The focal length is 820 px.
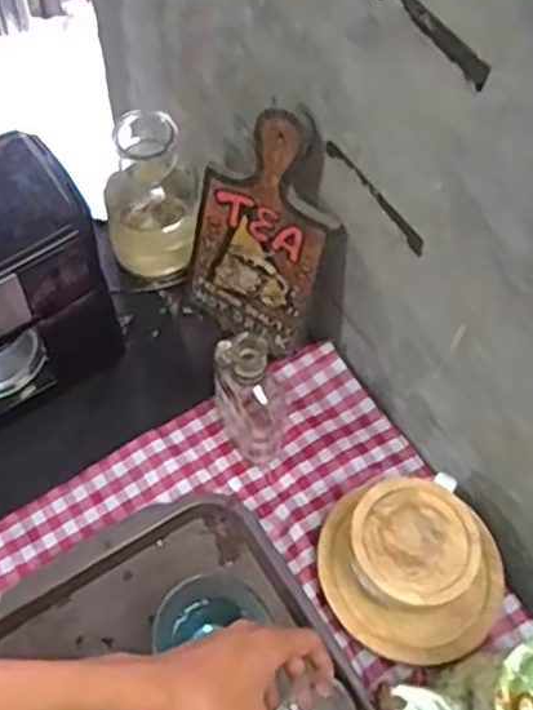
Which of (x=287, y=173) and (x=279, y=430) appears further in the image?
(x=279, y=430)

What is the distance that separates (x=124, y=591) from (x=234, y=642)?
247mm

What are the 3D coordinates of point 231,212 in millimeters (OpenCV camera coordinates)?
(-36, -141, 796)

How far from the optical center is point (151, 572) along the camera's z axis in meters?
0.798

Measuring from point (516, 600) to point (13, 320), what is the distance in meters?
0.518

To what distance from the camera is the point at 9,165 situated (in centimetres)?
66.7

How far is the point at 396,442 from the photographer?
0.869 meters

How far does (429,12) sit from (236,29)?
0.932 ft

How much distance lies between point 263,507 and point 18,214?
1.218ft

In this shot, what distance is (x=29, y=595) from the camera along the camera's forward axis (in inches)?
30.06

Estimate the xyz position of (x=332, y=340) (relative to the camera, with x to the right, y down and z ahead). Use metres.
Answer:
(0.065, -0.019, 0.880)

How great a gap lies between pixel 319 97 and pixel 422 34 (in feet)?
0.524

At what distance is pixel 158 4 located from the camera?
2.931 feet

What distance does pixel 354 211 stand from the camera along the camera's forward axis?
706 millimetres

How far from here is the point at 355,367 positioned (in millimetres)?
869

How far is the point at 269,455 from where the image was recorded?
848mm

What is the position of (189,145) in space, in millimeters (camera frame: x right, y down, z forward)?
(-95, -254, 969)

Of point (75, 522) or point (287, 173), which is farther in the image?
point (75, 522)

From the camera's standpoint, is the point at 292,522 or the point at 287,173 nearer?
the point at 287,173

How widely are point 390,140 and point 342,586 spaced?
0.394m

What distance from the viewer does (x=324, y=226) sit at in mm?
760
